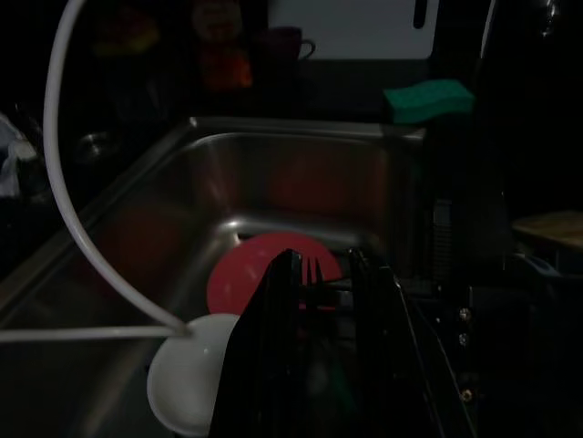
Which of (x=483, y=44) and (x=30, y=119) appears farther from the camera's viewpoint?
(x=483, y=44)

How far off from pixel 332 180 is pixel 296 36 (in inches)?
10.79

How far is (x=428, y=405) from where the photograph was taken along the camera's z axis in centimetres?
6.0

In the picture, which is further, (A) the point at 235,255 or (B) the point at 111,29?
(A) the point at 235,255

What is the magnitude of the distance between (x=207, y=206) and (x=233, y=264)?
0.104 meters

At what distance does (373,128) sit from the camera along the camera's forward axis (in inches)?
20.73

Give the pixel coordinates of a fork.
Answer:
[315,269]

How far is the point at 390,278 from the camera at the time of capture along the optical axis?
87 millimetres

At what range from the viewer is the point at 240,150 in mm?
581

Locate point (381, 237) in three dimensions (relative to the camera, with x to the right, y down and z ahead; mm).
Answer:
(141, 32, 581)

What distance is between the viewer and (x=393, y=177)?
521 mm

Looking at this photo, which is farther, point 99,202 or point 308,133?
point 308,133

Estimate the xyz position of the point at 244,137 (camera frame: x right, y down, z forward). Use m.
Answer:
(-0.073, -0.123, 0.570)

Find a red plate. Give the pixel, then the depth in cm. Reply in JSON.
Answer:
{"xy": [241, 274], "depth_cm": 58.4}

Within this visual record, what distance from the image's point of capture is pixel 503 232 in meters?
0.324

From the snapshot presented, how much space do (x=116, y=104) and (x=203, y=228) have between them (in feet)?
0.748

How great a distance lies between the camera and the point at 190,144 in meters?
0.558

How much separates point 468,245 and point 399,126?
0.249 metres

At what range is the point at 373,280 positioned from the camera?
8.7 centimetres
